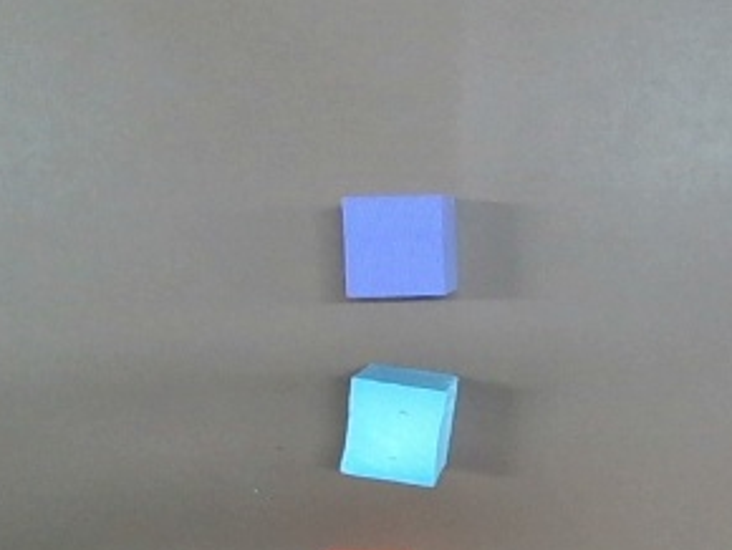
Point <238, 488> — depth?
1: 202.7 inches
2: 103.8 inches
3: 27.2 inches
4: 53.1 inches
3: 27.2 inches
Is point <233, 251> more than 20 inches from where the picture was taken?
1: Yes
2: No
1: Yes
Does point <730, 81> fall at a range of less than 10 inches from the camera?
1: No
2: Yes
1: No
camera distance: point <39, 301> less than point <702, 210>?
1: Yes
2: No
2: No
Give me the range from the camera to point <306, 256>.
1: 26.3 inches
2: 14.8 inches
1: 26.3 inches
Tell me the distance between the camera and point <395, 8>.
1: 9.0 inches
2: 25.3 inches
3: 5.4 inches
4: 15.1 inches
2: 25.3 inches
